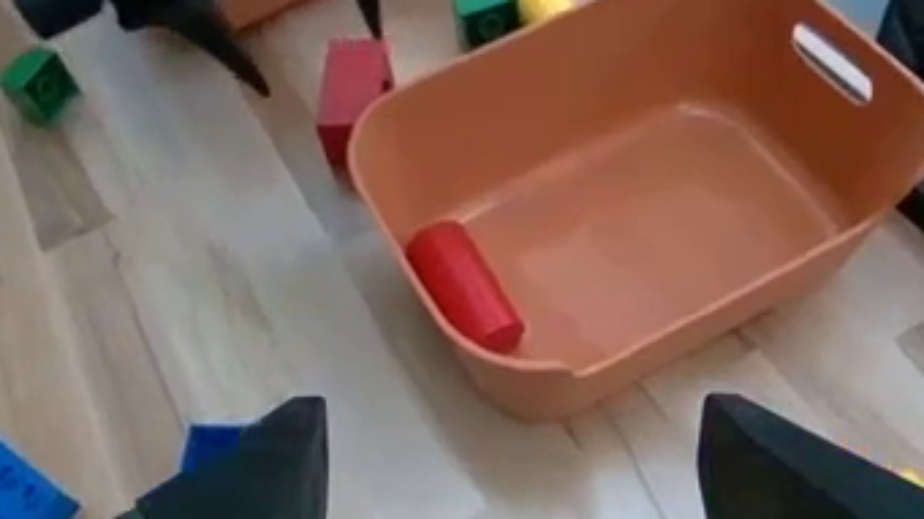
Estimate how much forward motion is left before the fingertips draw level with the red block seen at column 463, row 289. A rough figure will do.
Approx. 251 mm.
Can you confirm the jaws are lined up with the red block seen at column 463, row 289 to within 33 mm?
No.
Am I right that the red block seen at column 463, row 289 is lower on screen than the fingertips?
No.
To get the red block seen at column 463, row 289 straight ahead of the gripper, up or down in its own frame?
Down.
